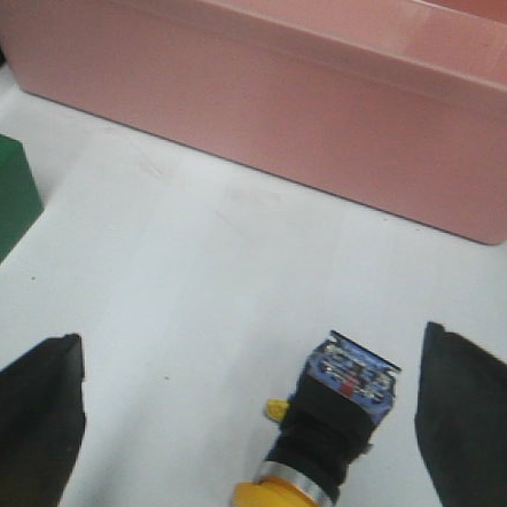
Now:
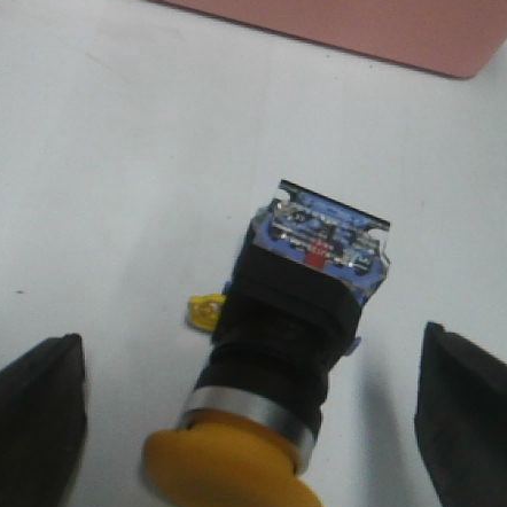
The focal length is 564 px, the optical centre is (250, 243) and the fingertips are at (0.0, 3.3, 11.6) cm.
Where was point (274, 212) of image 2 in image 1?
[324, 353]
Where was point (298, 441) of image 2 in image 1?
[322, 505]
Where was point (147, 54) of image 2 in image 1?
[255, 213]
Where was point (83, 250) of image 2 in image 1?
[204, 355]
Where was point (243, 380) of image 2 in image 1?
[293, 462]
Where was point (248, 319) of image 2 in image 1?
[300, 422]
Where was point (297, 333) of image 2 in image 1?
[329, 437]
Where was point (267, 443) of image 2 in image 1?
[304, 502]
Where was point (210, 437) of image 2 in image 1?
[271, 492]
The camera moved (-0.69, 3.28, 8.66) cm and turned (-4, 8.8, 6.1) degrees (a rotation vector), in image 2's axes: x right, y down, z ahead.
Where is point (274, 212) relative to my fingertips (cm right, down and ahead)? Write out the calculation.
Match in image 1: (324, 353)
Lens distortion: small
With the camera's turn undone = (324, 353) rotated by (4, -8.8, -6.1) degrees = (246, 308)
Disparity in y = 308 - 212 = 96 px
Pixels from centre = 308 - 243 = 65 px
Depth = (focal length * move down - pixels from centre * move ahead) / disparity = (564 * 3.28 - 65 * 8.66) / 96 = (1849.92 - 562.9) / 96 = 1287.02 / 96 = 13.4 cm
Right of the camera = (x - centre x) * depth / focal length = (274 - 250) * 13.4 / 564 = 0.6 cm
Down from the camera = (y - centre y) * depth / focal length = (212 - 243) * 13.4 / 564 = -0.7 cm
Offset = (right, down, depth) - fingertips = (0.6, -0.7, 13.4) - (0.0, 3.3, 11.6) = (0.6, -4.0, 1.8) cm
Would the fingertips close on that exact spot? no
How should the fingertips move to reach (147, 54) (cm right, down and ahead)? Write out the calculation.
Match in image 1: (255, 213)
Lens distortion: small
With the camera's turn undone = (255, 213) rotated by (4, -8.8, -6.1) degrees = (162, 177)
Disparity in y = 177 - 54 = 123 px
Pixels from centre = 177 - 243 = -66 px
Depth = (focal length * move down - pixels from centre * move ahead) / disparity = (564 * 3.28 - (-66) * 8.66) / 123 = (1849.92 - (-571.56)) / 123 = 2421.48 / 123 = 19.7 cm
Right of the camera = (x - centre x) * depth / focal length = (147 - 250) * 19.7 / 564 = -3.6 cm
Down from the camera = (y - centre y) * depth / focal length = (54 - 243) * 19.7 / 564 = -6.6 cm
Offset = (right, down, depth) - fingertips = (-3.6, -6.6, 19.7) - (0.0, 3.3, 11.6) = (-3.6, -9.9, 8.1) cm
Would the fingertips close on that exact spot? no
